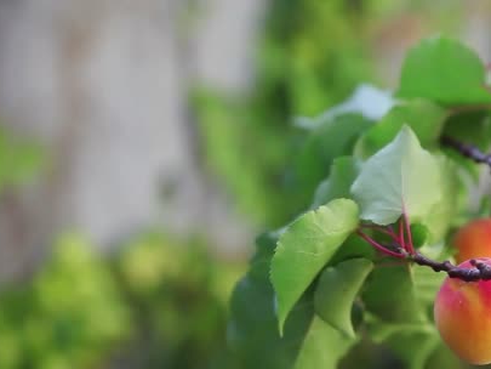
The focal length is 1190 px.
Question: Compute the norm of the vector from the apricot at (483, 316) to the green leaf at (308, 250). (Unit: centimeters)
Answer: 8.6 centimeters.

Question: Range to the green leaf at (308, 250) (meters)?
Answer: 0.541 meters.

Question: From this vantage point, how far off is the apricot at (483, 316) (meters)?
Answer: 0.511 meters.

